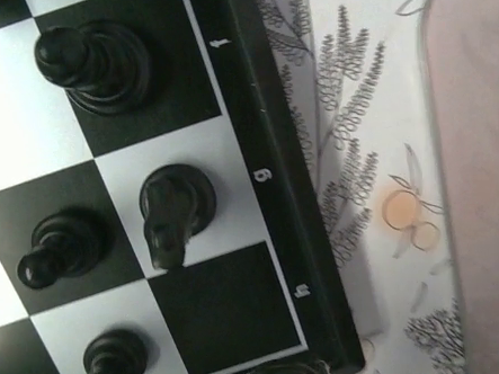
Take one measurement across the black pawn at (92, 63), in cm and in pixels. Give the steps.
True span ≈ 1.8 cm
Opposite edges: (92, 21), (92, 112)
Apparent span = 112 - 21 = 91 px
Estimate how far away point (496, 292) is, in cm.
14.8
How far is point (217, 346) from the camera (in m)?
0.13
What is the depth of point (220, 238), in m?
0.12
